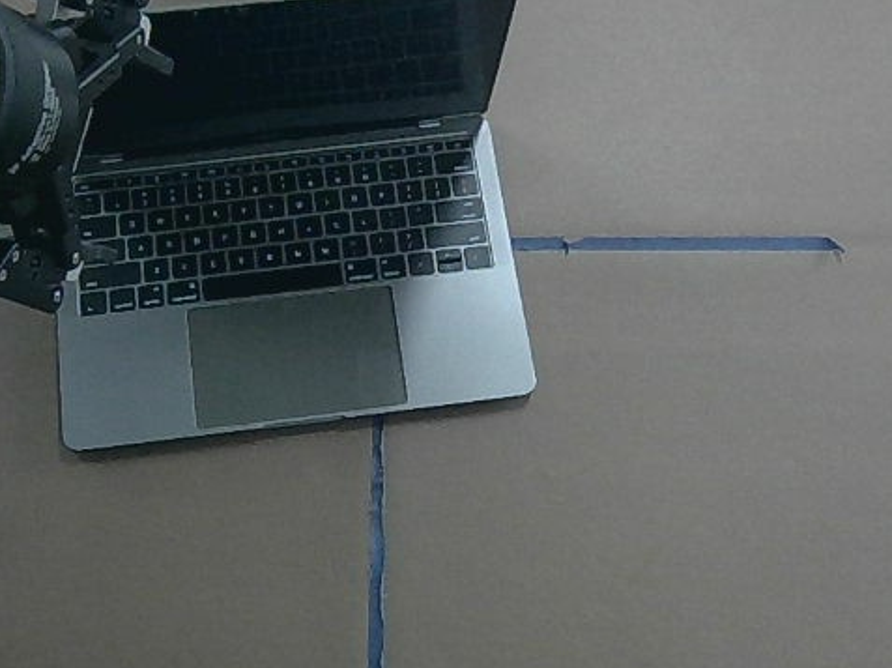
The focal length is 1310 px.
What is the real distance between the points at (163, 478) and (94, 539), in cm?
5.8
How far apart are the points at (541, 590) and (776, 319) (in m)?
0.250
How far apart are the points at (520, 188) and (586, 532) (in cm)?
25.0
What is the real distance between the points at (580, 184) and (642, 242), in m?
0.061
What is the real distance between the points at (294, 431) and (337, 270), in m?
0.115
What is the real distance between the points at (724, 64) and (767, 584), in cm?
38.2
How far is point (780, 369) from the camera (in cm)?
86.6
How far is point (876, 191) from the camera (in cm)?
91.7
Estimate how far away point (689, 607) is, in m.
0.815
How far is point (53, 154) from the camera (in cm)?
56.0
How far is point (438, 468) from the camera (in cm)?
84.3
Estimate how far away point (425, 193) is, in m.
0.899
